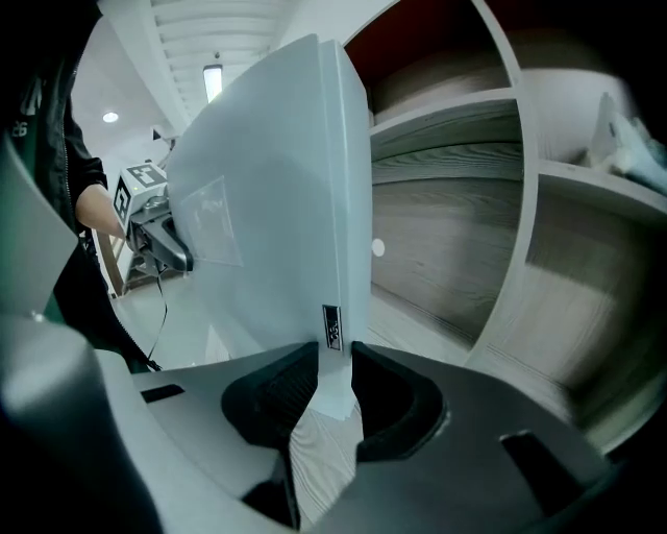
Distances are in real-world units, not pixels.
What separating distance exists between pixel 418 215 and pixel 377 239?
0.453ft

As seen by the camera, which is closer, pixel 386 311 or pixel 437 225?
pixel 437 225

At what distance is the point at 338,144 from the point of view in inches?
2.61

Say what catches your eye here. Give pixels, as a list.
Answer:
- box (272, 210)

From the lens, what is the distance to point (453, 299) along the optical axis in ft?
0.88

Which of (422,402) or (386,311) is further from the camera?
(386,311)

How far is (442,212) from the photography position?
250 millimetres

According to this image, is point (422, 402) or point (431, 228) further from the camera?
point (431, 228)

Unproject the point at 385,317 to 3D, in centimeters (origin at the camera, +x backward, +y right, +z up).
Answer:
(-32.9, 11.0, -11.2)

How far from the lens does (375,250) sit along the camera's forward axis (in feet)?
1.43

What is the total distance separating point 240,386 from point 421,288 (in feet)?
1.20

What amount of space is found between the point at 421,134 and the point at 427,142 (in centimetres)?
3.7

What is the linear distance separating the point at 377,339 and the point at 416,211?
26.8 centimetres

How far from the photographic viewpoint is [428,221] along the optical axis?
0.28 metres

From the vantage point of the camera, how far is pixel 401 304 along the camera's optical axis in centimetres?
36.7

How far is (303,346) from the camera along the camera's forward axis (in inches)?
3.90

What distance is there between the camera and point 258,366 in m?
0.07

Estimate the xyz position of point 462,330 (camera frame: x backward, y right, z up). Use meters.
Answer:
(-0.256, 0.258, -0.128)
